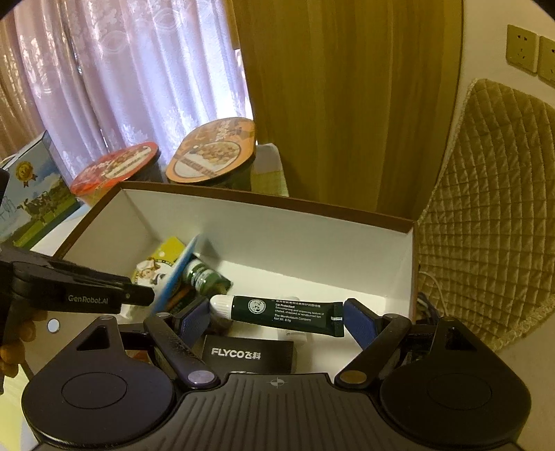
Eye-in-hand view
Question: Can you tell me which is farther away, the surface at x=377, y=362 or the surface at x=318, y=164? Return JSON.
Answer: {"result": "surface at x=318, y=164"}

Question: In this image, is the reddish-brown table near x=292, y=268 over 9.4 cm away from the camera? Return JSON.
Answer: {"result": null}

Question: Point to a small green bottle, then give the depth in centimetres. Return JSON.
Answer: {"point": [203, 276], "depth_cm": 27.1}

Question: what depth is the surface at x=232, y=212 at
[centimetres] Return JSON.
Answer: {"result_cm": 24.4}

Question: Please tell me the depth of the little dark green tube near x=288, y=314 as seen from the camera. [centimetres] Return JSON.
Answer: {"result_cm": 13.2}

